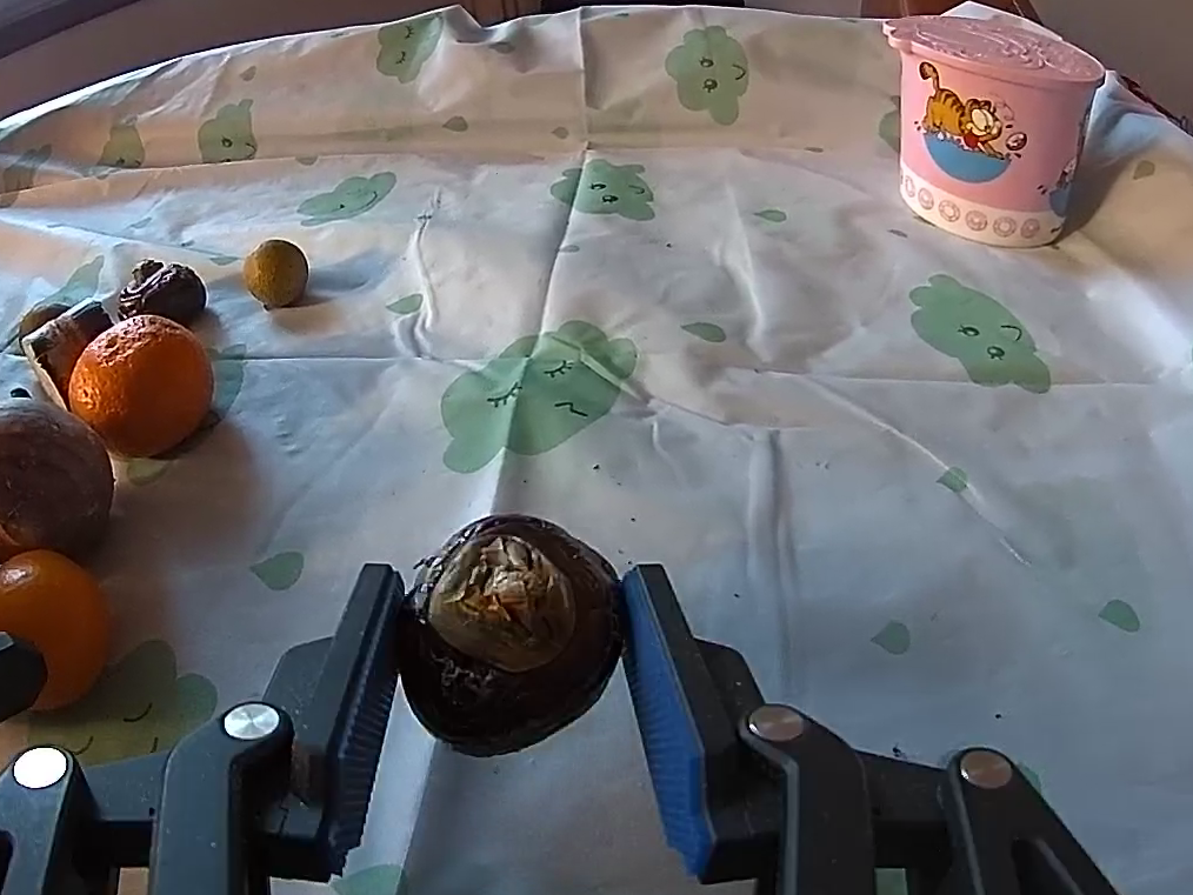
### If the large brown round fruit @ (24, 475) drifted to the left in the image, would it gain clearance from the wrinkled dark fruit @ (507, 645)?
Yes.

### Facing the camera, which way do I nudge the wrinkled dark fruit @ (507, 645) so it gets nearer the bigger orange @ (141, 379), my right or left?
Right.

